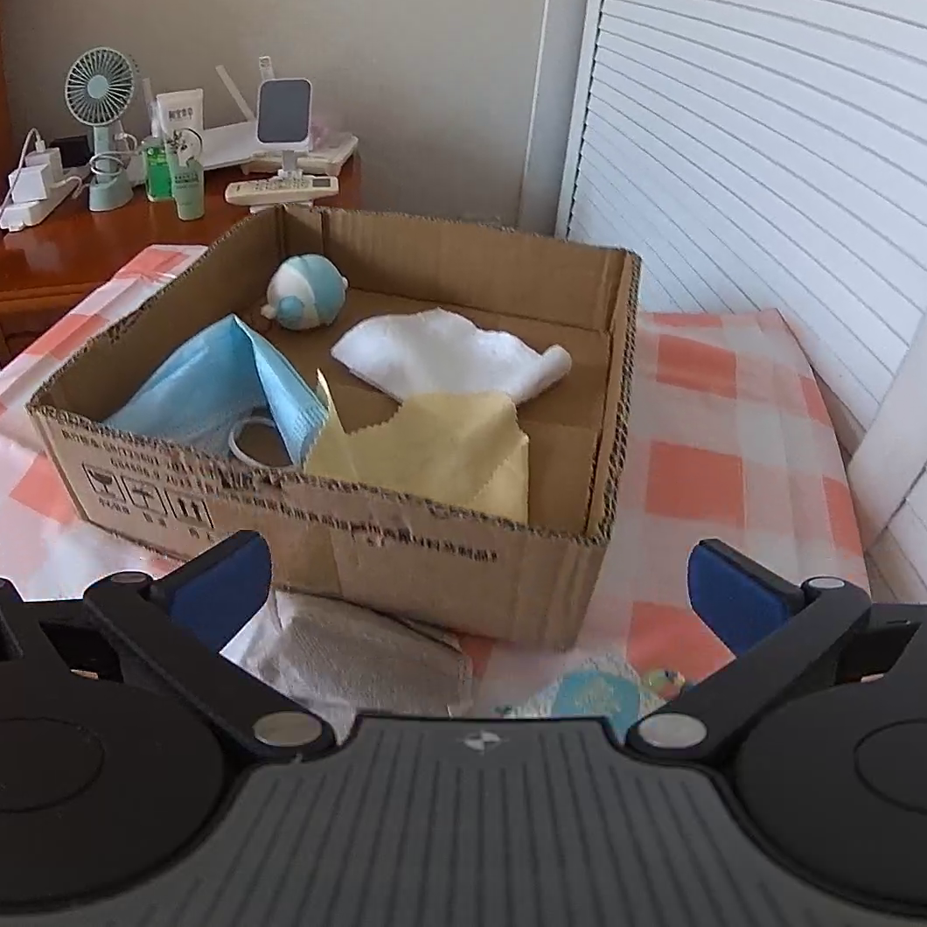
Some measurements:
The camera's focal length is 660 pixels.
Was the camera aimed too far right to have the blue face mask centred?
Yes

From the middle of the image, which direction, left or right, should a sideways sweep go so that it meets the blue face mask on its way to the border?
Left

